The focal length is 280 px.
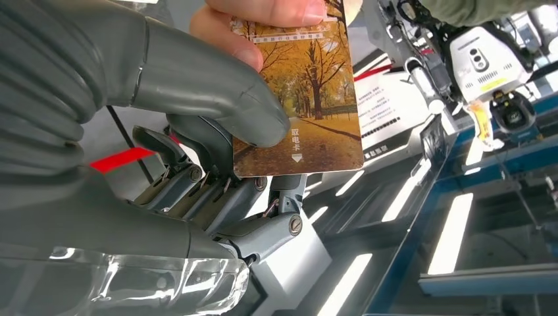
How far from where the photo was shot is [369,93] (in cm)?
626.3

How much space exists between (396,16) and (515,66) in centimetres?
69.2

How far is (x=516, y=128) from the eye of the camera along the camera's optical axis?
1565mm

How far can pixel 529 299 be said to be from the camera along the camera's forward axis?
1757 millimetres

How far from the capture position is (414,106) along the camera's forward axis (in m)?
5.918

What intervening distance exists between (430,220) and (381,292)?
4.290 ft

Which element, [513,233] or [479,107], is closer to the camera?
[479,107]

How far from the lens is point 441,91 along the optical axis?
65.31 inches

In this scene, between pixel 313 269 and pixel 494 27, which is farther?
pixel 313 269

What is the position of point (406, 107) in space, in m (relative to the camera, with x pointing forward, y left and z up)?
(5.991, -2.732, 1.152)

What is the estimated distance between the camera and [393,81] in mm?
5991

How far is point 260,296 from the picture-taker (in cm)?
343.4

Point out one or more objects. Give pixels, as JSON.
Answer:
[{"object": "card", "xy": [309, 99]}]

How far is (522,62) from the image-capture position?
1397mm

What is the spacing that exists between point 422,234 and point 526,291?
1259mm

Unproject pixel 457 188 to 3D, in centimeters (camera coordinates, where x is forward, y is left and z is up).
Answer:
(344.8, -220.0, -32.9)

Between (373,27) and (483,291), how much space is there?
2.602 m
